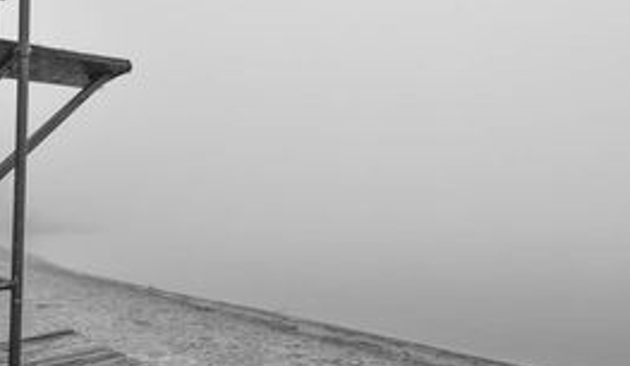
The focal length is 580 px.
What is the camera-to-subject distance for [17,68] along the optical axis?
3.89 m

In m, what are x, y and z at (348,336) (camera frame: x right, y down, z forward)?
(1.04, 4.59, 17.81)

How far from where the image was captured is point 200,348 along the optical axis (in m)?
13.8

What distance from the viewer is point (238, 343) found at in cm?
1461

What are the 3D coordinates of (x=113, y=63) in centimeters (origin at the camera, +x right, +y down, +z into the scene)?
(-149, -89, 429)

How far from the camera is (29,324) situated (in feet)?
49.6

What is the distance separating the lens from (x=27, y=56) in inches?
147

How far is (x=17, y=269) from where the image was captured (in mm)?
3819

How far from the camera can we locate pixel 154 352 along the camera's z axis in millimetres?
13041

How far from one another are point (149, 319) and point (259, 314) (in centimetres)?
482

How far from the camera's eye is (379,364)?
45.1ft

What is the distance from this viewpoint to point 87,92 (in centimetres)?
422

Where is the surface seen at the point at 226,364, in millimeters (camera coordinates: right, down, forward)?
(-1817, 3746, 12360)
